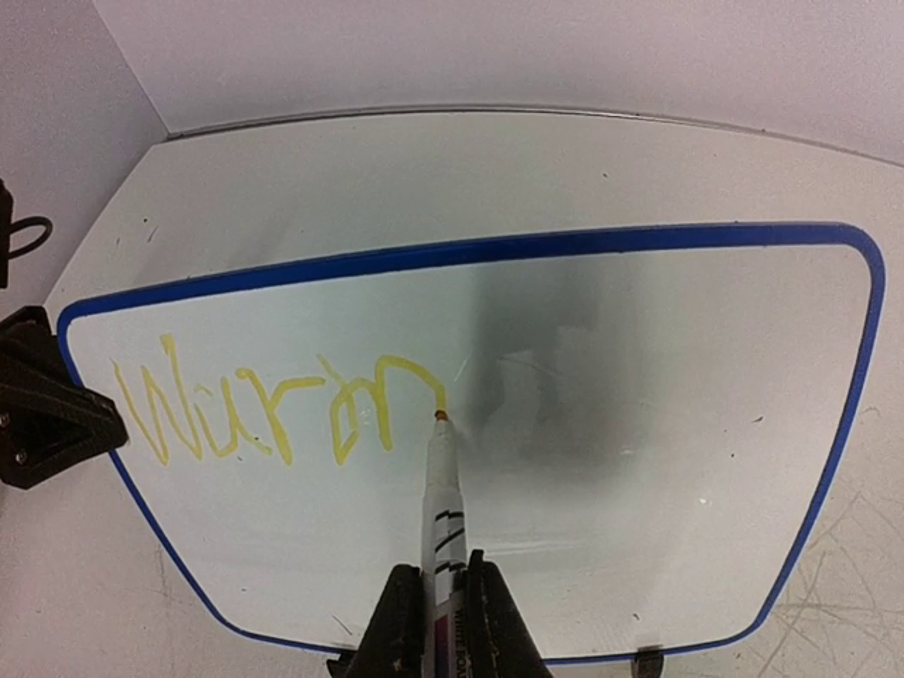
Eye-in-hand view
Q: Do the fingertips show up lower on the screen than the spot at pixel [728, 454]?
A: Yep.
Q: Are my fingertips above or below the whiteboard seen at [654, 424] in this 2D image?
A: In the 2D image, the fingertips are below the whiteboard seen at [654, 424].
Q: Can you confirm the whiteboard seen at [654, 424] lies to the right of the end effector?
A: yep
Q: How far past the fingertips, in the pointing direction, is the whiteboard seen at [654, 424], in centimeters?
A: It's 5.1 centimeters.
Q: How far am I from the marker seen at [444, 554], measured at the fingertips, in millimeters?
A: The gap is 7 millimeters.
